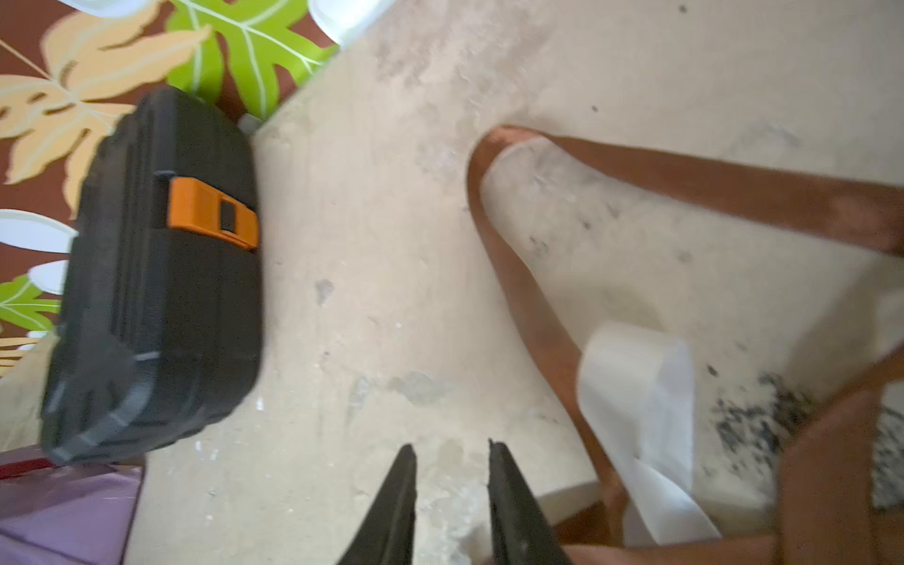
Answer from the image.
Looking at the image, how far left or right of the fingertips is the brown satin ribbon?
Should be 4.3 in right.
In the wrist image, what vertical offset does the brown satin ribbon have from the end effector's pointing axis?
The brown satin ribbon is 0.7 in down.
